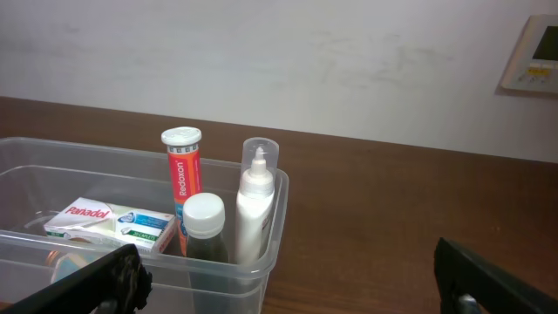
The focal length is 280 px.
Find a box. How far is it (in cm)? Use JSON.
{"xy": [109, 221], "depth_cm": 29.5}
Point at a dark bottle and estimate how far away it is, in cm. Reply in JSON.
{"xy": [202, 228], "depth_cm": 20.1}
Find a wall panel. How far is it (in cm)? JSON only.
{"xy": [534, 54], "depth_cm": 48.4}
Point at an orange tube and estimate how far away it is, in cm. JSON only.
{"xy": [181, 175], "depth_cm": 25.6}
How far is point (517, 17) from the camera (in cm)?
47.1
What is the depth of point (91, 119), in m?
0.618
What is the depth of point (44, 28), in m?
0.614
